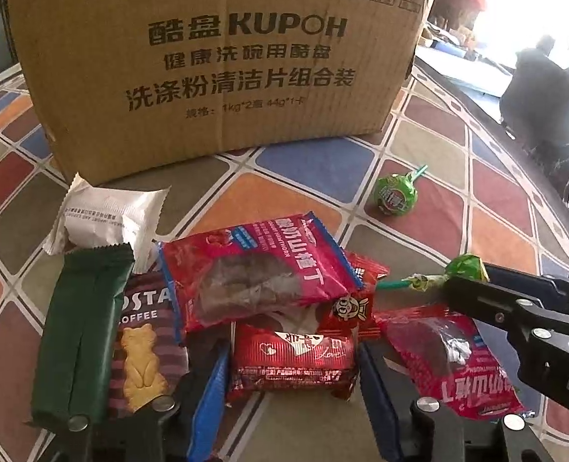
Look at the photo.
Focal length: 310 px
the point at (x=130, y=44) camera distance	4 inches.
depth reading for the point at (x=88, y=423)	2 inches.
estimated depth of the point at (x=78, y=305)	4 inches.
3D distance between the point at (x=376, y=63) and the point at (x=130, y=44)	6 inches.
